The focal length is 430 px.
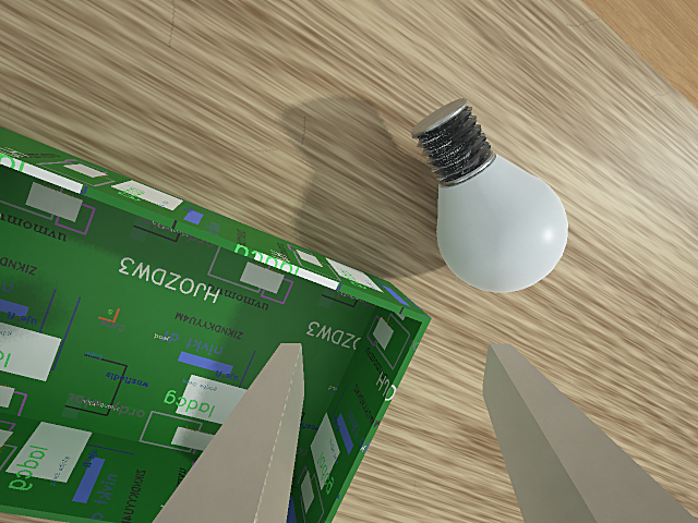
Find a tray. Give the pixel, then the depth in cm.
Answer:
(169, 342), 19.3 cm

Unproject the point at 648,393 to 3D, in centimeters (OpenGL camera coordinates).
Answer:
(19.3, -8.6, -27.9)

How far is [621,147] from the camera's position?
22.9 cm

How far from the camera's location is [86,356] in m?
0.186

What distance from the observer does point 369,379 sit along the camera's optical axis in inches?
7.54

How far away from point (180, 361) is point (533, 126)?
0.665ft

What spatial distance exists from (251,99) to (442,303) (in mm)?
134

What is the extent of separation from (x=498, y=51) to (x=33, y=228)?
0.213 metres

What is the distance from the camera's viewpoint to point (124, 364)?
19.1 centimetres

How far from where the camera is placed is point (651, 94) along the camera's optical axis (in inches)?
8.89

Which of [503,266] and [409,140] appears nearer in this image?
[503,266]

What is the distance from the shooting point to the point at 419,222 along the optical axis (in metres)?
0.212

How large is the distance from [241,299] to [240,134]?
0.072 meters

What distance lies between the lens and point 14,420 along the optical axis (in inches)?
7.18

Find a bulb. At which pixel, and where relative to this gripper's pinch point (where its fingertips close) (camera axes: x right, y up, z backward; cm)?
[489,206], offset (4.2, 5.2, -4.3)

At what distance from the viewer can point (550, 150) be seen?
8.64 inches

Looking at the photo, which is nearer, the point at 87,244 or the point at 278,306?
the point at 87,244

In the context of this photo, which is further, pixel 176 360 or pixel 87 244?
pixel 176 360

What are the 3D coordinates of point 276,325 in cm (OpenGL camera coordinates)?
(-3.4, -3.0, -20.4)
